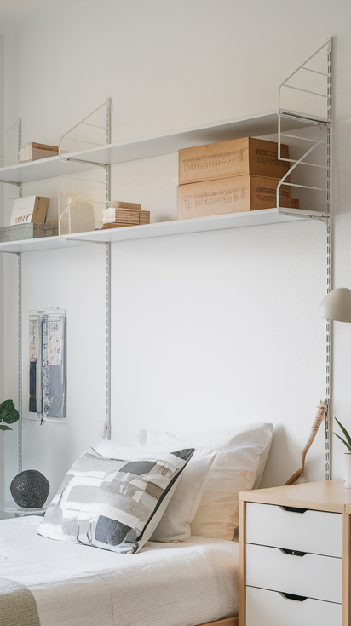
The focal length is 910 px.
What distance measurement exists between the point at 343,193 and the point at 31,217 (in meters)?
1.62

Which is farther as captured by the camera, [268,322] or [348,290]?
[268,322]

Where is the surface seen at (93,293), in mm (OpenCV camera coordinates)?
(-366, -84, 4132)

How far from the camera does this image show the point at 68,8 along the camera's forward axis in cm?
431

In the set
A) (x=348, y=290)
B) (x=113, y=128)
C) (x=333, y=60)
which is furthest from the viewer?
(x=113, y=128)

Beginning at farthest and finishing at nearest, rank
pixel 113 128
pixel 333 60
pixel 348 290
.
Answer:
pixel 113 128
pixel 333 60
pixel 348 290

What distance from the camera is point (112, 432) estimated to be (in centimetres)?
402

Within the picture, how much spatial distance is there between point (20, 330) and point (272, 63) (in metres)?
1.89

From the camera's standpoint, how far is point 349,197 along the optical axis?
123 inches

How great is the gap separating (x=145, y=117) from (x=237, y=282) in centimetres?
89

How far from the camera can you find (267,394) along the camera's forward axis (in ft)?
10.9

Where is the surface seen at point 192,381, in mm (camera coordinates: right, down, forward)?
(66, 276, 3647)

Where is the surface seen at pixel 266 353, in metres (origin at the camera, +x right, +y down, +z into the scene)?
(0.33, 0.15, 3.35)

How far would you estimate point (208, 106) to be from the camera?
11.9 feet

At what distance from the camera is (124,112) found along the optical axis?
4007mm

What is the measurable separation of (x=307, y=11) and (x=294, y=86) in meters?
0.26

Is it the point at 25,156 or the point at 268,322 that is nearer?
the point at 268,322

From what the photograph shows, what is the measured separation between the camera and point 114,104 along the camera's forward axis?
4061 millimetres

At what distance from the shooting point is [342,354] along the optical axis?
3108 millimetres

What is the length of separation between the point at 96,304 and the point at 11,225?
1.83ft

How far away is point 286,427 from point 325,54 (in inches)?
51.4

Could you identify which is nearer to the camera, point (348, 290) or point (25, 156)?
point (348, 290)

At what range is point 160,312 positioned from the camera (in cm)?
381
